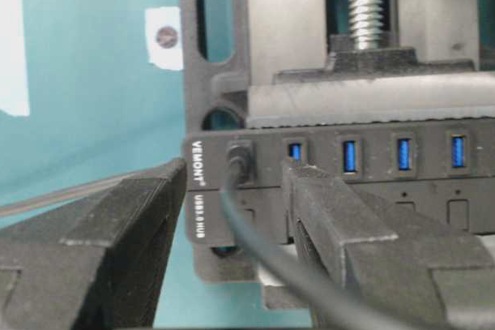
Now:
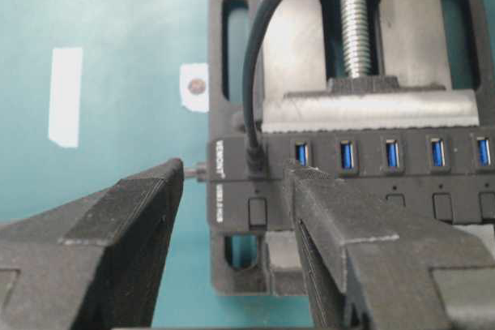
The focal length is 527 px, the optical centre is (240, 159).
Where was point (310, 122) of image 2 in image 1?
[307, 113]
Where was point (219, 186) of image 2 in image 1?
[198, 196]
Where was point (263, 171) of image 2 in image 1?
[250, 179]
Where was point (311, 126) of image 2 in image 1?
[308, 119]
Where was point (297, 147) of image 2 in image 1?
[291, 146]
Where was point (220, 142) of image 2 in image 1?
[198, 143]
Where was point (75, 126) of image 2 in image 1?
[24, 90]
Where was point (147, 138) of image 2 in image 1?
[112, 104]
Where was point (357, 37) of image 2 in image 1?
out of view
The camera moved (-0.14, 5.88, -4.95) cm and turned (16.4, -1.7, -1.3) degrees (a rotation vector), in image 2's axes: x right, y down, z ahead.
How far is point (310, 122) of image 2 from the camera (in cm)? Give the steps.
In image 1: (307, 113)
Lens distortion: small
Without the rotation = (307, 113) rotated by (-16.4, 1.7, 1.3) degrees = (324, 267)
Parallax in y = 267 - 122 = 145 px
Pixels from centre = 267 - 159 = 108 px
Depth = (focal length * move down - pixels from centre * move ahead) / parallax = (527 * 5.88 - 108 * (-4.95)) / 145 = (3098.76 - (-534.6)) / 145 = 3633.36 / 145 = 25.1 cm
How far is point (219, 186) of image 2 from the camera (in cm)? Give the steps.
In image 1: (198, 196)
Lens distortion: small
Without the rotation = (198, 196) rotated by (-16.4, 1.7, 1.3) degrees = (209, 354)
Parallax in y = 354 - 186 = 168 px
Pixels from centre = 354 - 159 = 195 px
Depth = (focal length * move down - pixels from centre * move ahead) / parallax = (527 * 5.88 - 195 * (-4.95)) / 168 = (3098.76 - (-965.25)) / 168 = 4064.01 / 168 = 24.2 cm
